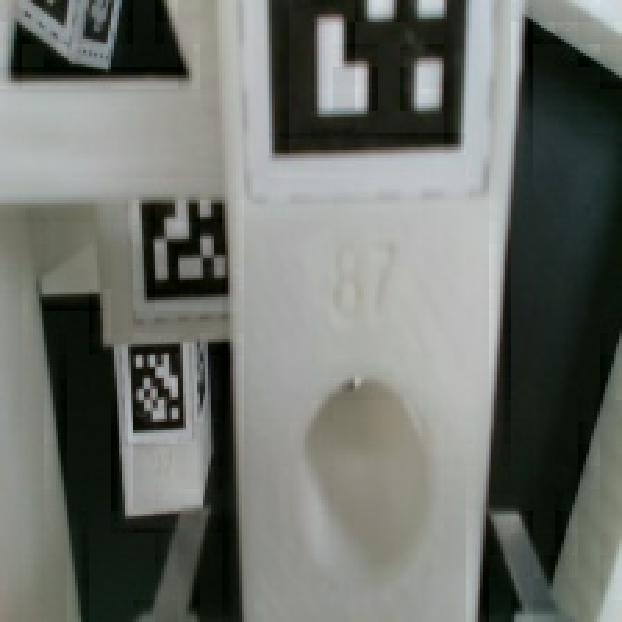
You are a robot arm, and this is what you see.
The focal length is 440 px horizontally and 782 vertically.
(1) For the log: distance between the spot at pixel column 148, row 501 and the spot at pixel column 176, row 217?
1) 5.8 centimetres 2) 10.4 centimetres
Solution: 2
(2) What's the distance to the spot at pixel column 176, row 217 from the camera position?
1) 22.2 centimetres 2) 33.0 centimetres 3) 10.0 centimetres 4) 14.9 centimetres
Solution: 3
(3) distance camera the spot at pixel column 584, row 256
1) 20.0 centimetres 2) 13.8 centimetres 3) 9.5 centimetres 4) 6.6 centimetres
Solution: 1
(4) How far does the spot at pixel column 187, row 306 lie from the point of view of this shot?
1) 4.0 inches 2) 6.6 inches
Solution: 1
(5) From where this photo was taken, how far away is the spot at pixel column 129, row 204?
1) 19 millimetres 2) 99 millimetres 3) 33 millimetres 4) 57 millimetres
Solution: 2
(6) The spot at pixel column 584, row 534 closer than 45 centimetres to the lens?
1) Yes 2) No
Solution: 1
